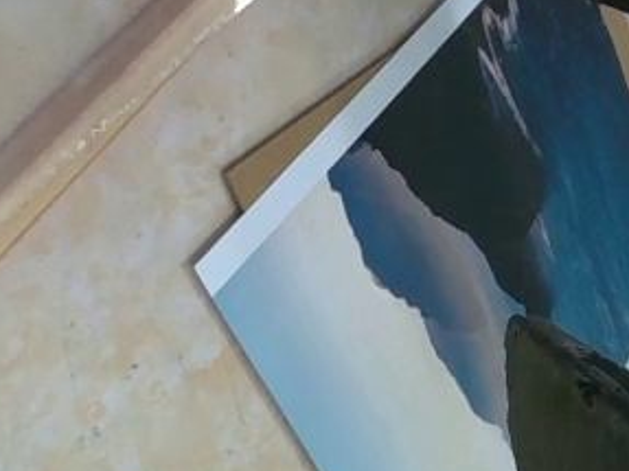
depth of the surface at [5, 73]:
31.8 centimeters.
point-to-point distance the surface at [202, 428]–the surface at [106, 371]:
5.2 centimeters.
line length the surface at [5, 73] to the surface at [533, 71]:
35.8 centimeters.
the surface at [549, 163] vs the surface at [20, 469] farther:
The surface at [549, 163].
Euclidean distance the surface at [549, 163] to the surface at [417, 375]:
18.4 centimeters.
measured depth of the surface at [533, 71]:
58.2 centimeters.
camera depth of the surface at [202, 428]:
37.4 centimeters.
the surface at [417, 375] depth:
47.5 centimeters.
